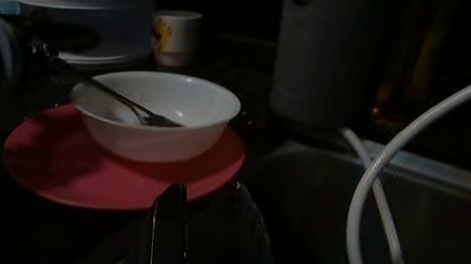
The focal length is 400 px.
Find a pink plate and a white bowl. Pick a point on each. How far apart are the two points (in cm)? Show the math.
Pink plate: pixel (54, 159), depth ≈ 35.9 cm
White bowl: pixel (195, 103), depth ≈ 40.6 cm
Gap across the image ≈ 14.0 cm
Depth gap = 40.6 − 35.9 = 4.7 cm
Total distance = √(gap across the image² + depth gap²) = √(14.0² + 4.7²) = 14.8 cm
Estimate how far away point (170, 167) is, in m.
0.358
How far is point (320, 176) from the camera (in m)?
0.462
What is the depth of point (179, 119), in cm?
41.2
